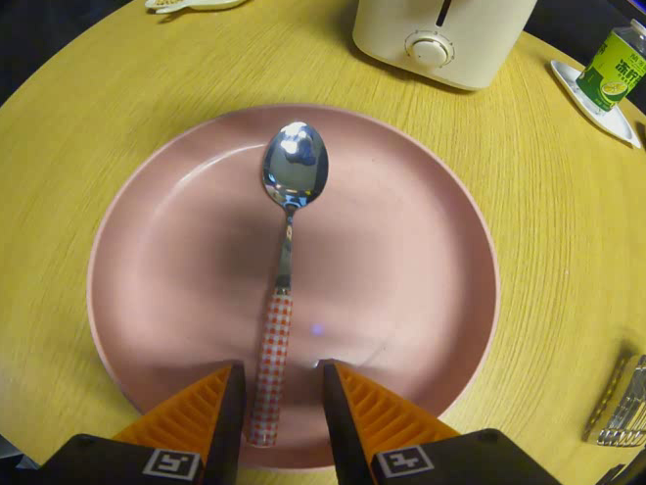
The distance from the camera to the pink plate located at (425, 275) comes out to 16.4 centimetres.
Relative to the camera, the spot at (470, 413) sits at a depth of 14.8 centimetres.
Measured in 3D, the distance from the spot at (477, 316) to the pink plate located at (425, 275) is 3.8 centimetres.
As far as I can tell, the spot at (477, 316) is 14.5 centimetres from the camera.
The depth of the spot at (126, 241) is 14.3 centimetres.
